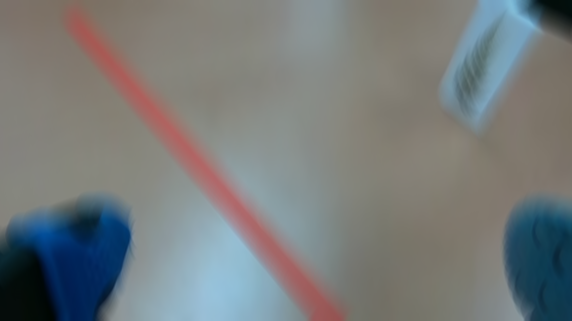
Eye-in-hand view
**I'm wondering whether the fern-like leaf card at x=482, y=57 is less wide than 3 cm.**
Nope.

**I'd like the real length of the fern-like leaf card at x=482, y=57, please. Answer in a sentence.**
The longest measurement of the fern-like leaf card at x=482, y=57 is around 11.0 cm.

